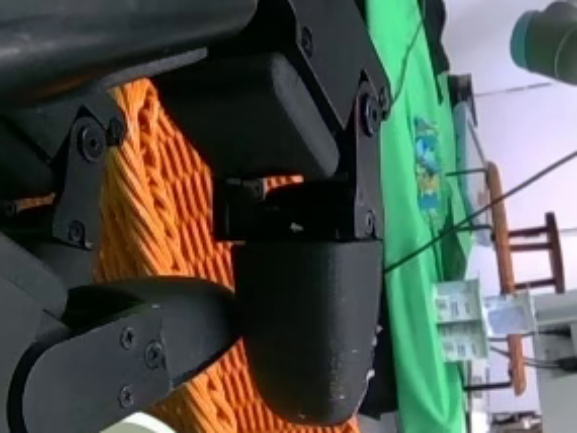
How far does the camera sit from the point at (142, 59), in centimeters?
8.3

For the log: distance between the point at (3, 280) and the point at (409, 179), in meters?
0.843

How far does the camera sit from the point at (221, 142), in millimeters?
127

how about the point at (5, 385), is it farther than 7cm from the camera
Yes

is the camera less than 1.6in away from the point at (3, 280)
No

